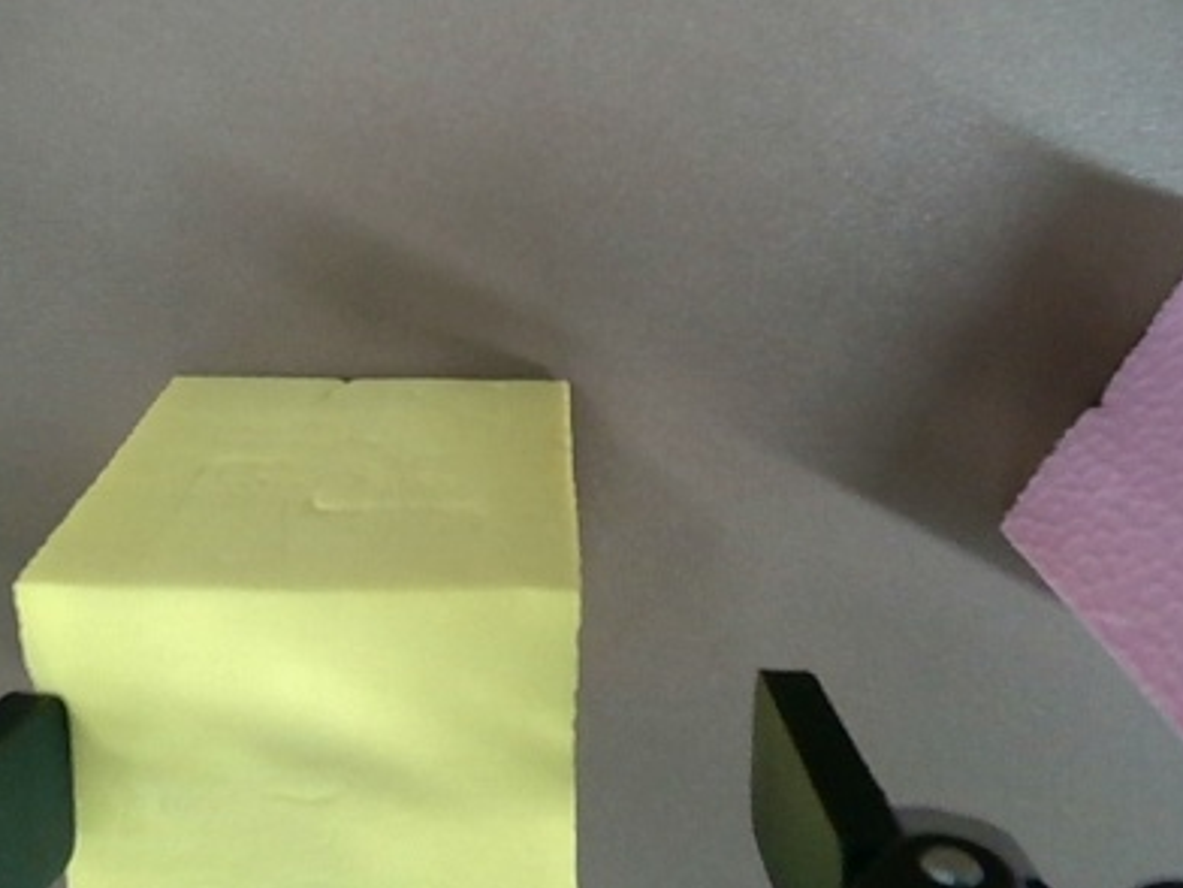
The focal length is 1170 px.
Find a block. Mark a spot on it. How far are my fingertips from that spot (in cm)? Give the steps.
Where the fingertips would meet: pixel (409, 736), depth ≈ 16.4 cm
Block: pixel (303, 614), depth ≈ 12.6 cm
Forward = object depth - fingertip depth = 12.6 - 16.4 = -3.8 cm
Right of the fingertips ≈ -0.9 cm
Down from the fingertips ≈ -2.8 cm
Distance = sqrt(forward^2 + right^2 + down^2) = sqrt((-3.8)^2 + (-0.9)^2 + (-2.8)^2) = 4.8 cm
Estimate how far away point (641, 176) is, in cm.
17.5
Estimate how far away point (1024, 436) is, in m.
0.187
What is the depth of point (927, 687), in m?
0.201
